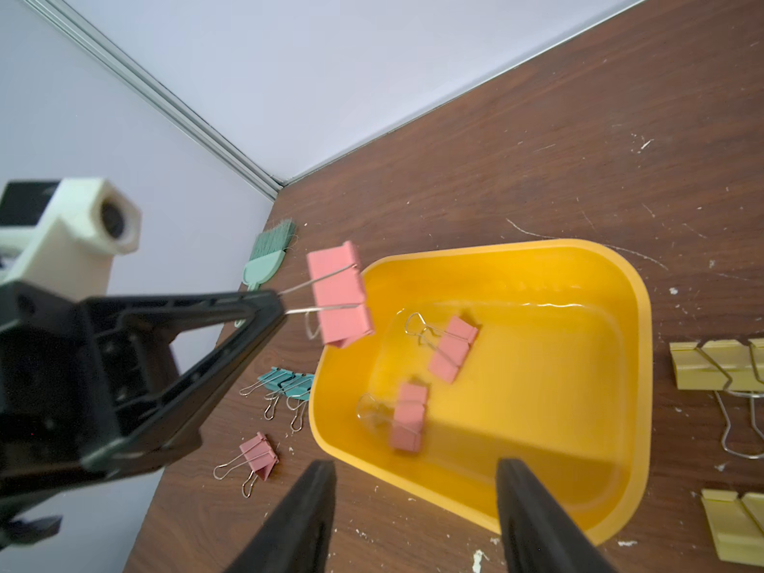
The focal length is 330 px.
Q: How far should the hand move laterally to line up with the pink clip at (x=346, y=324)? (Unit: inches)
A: 1.2 in to the left
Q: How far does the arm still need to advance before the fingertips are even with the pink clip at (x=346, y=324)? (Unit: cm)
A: Approximately 9.4 cm
